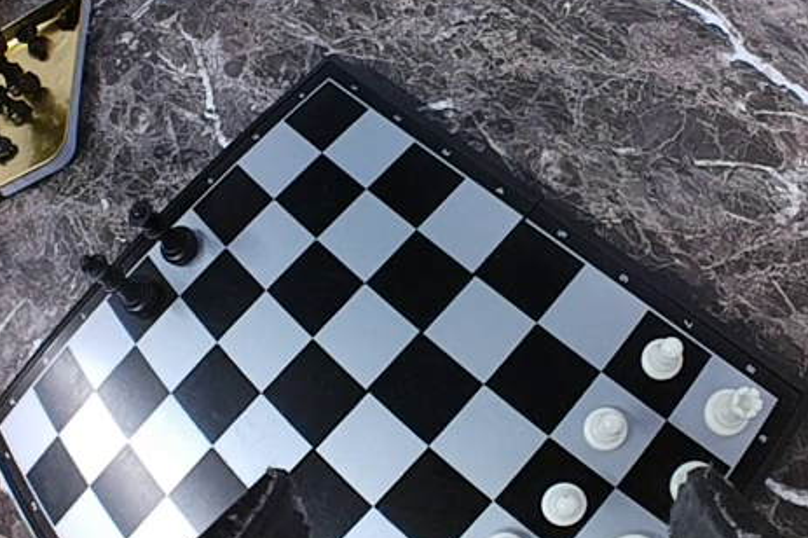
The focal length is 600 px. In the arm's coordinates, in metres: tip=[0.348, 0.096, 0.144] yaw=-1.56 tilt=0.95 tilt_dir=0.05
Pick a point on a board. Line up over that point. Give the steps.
Board: at (391, 329)
Going straight down, the gripper lands at: (508, 503)
Gap right in the image ≈ -0.045 m
Gap up in the image ≈ 0.067 m
Image right, in the arm's axes = (cos(yaw), sin(yaw)) = (cos(-1.56), sin(-1.56)) = (0.011, -1.000)
Image up, in the arm's axes = (-sin(yaw), cos(yaw)) = (1.000, 0.011)
Move = gap right × image right + gap up × image up = -0.045 × (0.011, -1.000) + 0.067 × (1.000, 0.011) = (0.067, 0.046) m
New position = tip + move = (0.348, 0.096) + (0.067, 0.046) = (0.415, 0.142) m
Distance to move = √(0.067² + 0.046²) = 0.081 m
Already lined up (within 0.02 m)? 0.081 ≥ 0.02, so no
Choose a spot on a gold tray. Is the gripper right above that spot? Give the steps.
Gold tray: at (46, 138)
Going straight down, the gripper lands at: (508, 503)
Gap right in the image ≈ -0.301 m
Gap up in the image ≈ 0.190 m
Image right, in the arm's axes = (cos(yaw), sin(yaw)) = (cos(-1.56), sin(-1.56)) = (0.011, -1.000)
Image up, in the arm's axes = (-sin(yaw), cos(yaw)) = (1.000, 0.011)
Move = gap right × image right + gap up × image up = -0.301 × (0.011, -1.000) + 0.190 × (1.000, 0.011) = (0.187, 0.303) m
New position = tip + move = (0.348, 0.096) + (0.187, 0.303) = (0.535, 0.399) m
Distance to move = √(0.187² + 0.303²) = 0.356 m
Lined up (within 0.02 m)? 0.356 ≥ 0.02, so no
